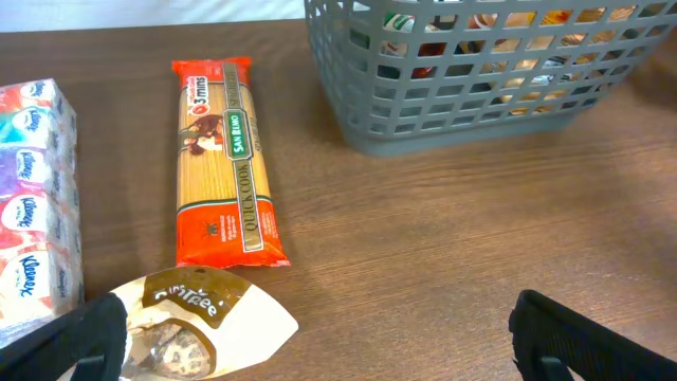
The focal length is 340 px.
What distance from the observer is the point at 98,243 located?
11.95 inches

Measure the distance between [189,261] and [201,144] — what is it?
129 mm

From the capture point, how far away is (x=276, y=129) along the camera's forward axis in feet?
1.369

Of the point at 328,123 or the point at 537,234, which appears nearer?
the point at 537,234

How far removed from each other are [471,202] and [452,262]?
0.081m

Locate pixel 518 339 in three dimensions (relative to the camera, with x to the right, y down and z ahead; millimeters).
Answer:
(49, 40, 92)

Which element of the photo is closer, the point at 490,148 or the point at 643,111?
the point at 490,148

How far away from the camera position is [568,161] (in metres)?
0.423

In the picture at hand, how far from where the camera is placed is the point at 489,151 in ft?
1.386

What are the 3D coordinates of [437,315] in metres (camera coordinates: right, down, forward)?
(0.083, 0.105, 0.288)

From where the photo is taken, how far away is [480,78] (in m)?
0.323

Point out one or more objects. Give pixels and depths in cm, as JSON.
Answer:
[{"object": "cookie pouch", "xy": [202, 324], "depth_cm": 21.8}, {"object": "spaghetti", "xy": [223, 159], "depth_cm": 33.9}]

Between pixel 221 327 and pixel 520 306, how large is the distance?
191 mm

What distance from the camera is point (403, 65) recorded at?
0.288m

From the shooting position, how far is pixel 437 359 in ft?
0.873

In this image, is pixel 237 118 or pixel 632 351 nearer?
pixel 632 351

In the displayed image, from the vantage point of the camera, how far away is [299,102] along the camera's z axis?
1.491 ft

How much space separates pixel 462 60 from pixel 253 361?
294mm
